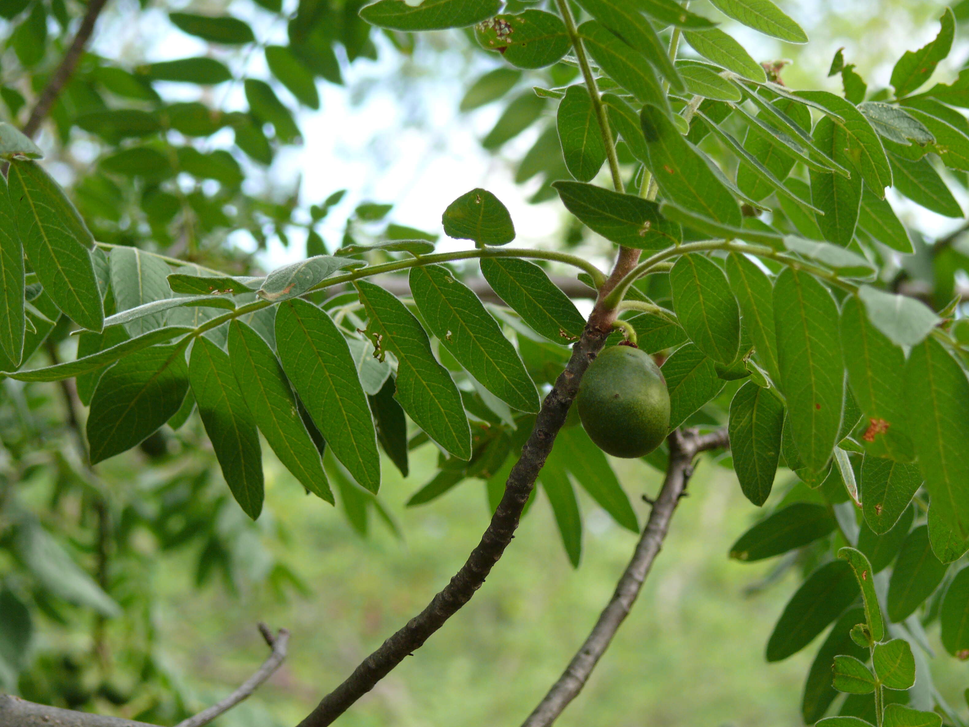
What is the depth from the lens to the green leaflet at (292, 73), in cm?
75.0
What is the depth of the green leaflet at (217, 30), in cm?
72.1
